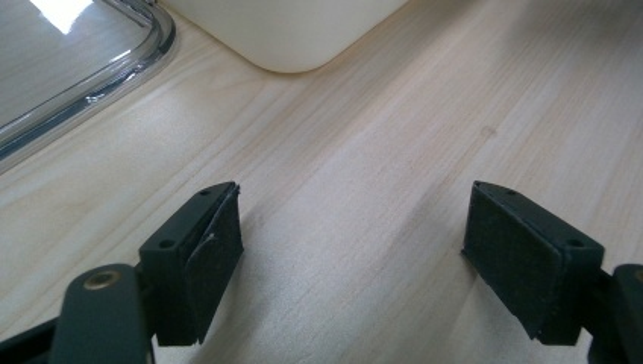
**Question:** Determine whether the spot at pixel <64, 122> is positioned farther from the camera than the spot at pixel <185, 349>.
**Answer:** Yes.

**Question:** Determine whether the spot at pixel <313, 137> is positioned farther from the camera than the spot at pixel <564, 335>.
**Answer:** Yes.

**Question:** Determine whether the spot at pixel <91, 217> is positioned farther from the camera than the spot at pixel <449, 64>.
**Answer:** No.

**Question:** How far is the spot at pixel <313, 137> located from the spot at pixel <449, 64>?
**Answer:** Best guess: 7.4 cm.

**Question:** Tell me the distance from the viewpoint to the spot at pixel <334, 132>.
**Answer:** Roughly 12.8 cm.

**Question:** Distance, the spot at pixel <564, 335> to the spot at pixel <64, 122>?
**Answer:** Straight line: 17.0 cm.

